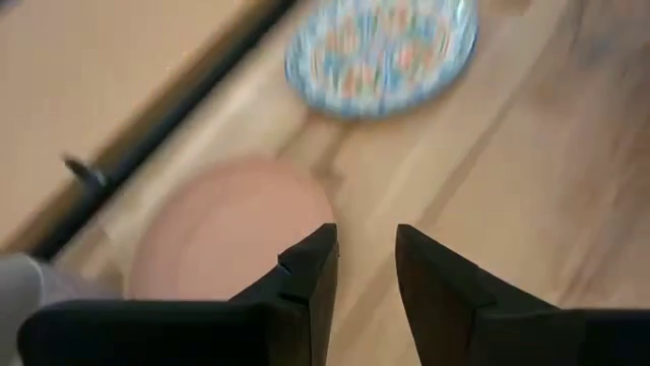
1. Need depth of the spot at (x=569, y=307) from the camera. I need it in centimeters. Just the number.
23
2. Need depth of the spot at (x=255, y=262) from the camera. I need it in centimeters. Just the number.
31
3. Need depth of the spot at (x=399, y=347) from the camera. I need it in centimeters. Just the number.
25
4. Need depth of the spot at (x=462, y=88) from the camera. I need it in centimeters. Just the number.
35
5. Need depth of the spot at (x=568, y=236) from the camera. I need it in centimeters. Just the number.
25
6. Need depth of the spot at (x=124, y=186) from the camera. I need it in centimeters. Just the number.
40
